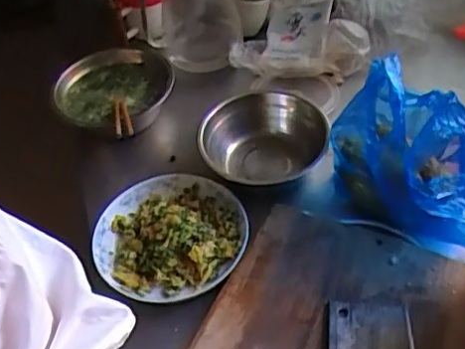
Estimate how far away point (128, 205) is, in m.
0.696
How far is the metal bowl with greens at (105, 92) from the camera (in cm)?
89.9
